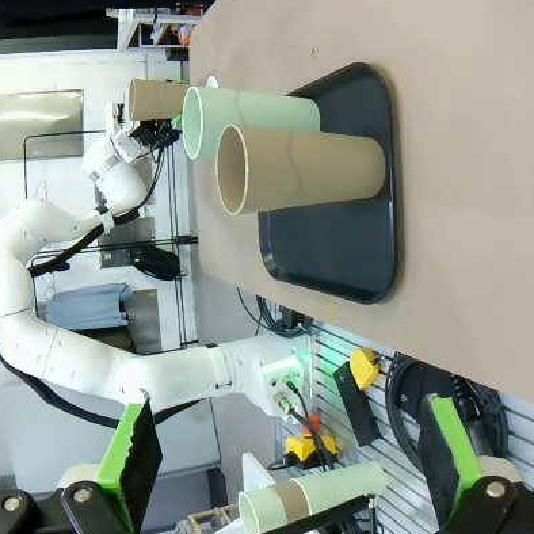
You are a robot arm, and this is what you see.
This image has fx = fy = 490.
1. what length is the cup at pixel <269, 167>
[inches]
6.8 inches
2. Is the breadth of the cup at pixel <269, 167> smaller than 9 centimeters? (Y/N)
Y
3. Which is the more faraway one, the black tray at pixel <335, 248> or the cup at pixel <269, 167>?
the black tray
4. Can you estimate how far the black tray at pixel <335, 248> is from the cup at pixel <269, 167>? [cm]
20.4 centimeters
